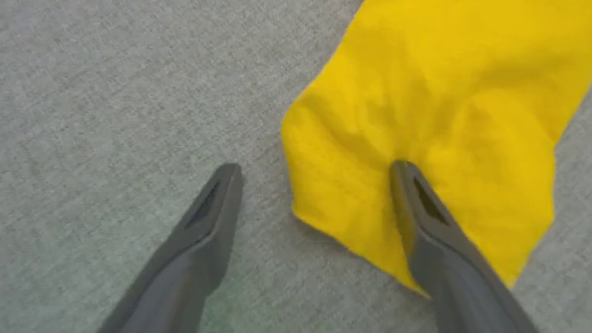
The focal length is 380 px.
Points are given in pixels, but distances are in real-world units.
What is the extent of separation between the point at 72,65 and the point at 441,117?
11.7cm

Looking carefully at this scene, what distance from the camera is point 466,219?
0.104m

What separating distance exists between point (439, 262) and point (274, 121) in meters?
0.059

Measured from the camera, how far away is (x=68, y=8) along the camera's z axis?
0.130m

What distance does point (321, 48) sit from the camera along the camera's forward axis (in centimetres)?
11.8

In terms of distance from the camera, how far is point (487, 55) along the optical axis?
10.6 centimetres

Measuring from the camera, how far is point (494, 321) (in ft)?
0.210

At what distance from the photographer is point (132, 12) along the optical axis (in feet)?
0.418

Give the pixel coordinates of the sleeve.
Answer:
(430,115)

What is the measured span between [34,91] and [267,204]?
8.5 cm

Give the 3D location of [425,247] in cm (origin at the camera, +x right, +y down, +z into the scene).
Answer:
(2.7, 1.7, 8.1)

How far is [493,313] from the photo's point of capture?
0.065 metres

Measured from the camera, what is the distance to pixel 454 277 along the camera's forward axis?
0.073 meters

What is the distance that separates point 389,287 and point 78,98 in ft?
0.352

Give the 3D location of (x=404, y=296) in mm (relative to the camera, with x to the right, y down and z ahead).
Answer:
(27, 32, 96)
